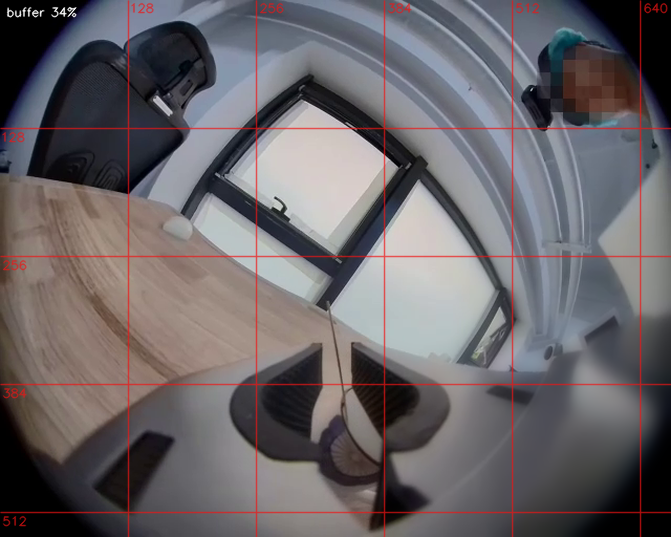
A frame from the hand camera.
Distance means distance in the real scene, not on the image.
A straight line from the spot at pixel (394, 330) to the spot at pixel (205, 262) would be 113.0cm long.
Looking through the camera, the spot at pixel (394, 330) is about 104.2cm away.
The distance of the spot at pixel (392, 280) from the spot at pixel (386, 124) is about 95.6cm.
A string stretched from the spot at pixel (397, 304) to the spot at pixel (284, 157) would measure 112.1cm.
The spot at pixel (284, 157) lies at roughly 72.2cm from the camera.
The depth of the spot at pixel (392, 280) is 97.3cm.
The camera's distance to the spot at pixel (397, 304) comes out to 100.9cm.
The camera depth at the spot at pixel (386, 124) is 71.5cm.
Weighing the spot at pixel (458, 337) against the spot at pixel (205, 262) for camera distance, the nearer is the spot at pixel (205, 262).
